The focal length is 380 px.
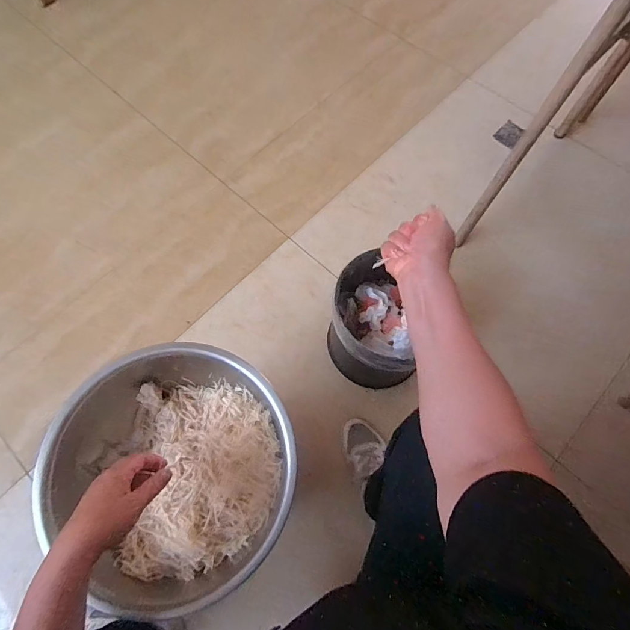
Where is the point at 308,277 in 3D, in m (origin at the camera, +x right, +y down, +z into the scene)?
(-0.018, -0.095, 0.958)

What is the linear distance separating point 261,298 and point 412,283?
565mm

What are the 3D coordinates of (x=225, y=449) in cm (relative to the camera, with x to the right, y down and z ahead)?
(-13.2, 19.8, 55.3)

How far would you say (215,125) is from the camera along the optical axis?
1178 millimetres

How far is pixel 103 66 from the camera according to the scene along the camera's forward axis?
50.67 inches

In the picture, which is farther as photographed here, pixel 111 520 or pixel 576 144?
pixel 576 144

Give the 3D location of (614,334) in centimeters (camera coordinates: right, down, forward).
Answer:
(73.3, 4.8, 94.9)

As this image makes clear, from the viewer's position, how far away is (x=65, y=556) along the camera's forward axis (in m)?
0.353

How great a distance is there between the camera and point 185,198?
1.071 metres

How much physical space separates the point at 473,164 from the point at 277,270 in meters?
0.626

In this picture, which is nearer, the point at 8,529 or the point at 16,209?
the point at 8,529

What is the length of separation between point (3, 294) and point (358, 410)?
1003mm

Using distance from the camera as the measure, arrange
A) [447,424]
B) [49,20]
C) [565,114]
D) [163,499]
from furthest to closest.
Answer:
[49,20], [565,114], [163,499], [447,424]

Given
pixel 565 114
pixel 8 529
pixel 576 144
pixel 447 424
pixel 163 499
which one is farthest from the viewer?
pixel 576 144

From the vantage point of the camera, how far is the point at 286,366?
91.4 cm

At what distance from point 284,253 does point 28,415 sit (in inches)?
27.87

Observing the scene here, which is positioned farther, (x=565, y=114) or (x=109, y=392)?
(x=565, y=114)

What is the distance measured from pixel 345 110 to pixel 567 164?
0.716 meters

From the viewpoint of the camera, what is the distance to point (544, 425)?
37.73 inches

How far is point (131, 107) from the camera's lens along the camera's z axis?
120.4cm

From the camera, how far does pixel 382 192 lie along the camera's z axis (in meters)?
1.050

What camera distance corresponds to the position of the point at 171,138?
1150mm

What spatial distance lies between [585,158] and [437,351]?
117.6cm
